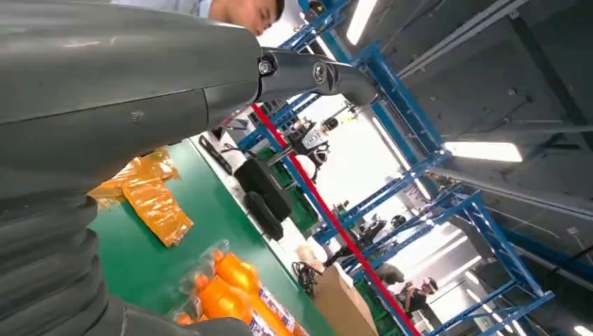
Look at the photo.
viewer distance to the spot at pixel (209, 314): 43.1 centimeters
